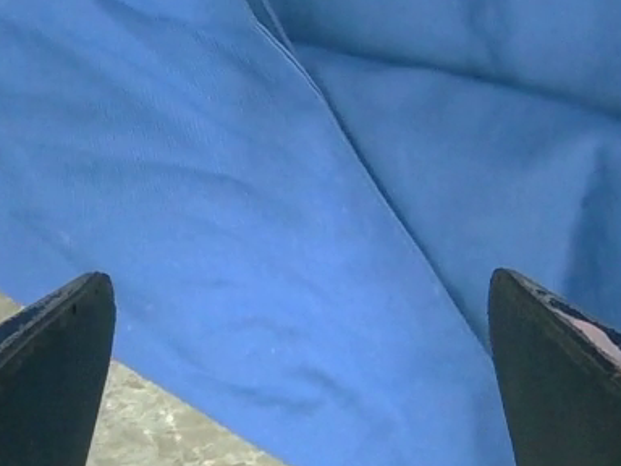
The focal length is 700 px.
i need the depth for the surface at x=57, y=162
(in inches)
9.6

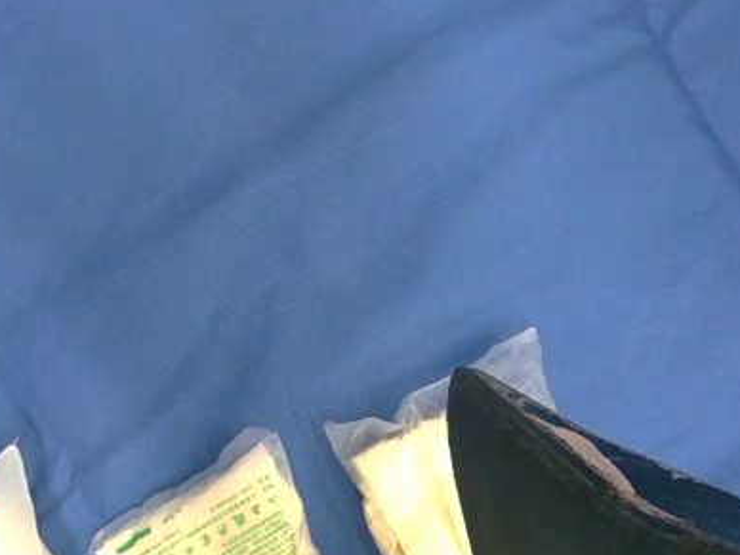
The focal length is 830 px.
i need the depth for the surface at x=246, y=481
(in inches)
12.2

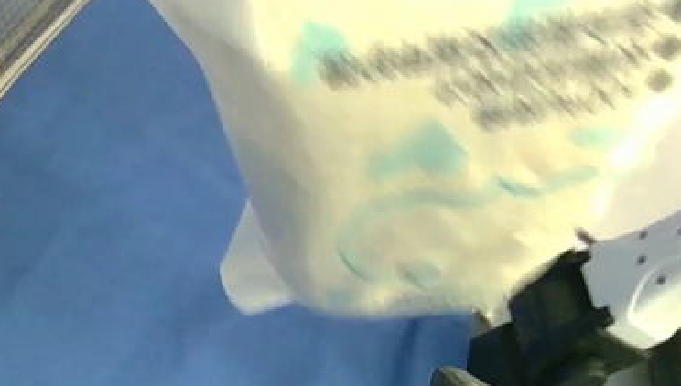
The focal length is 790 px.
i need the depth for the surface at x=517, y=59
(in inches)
4.4

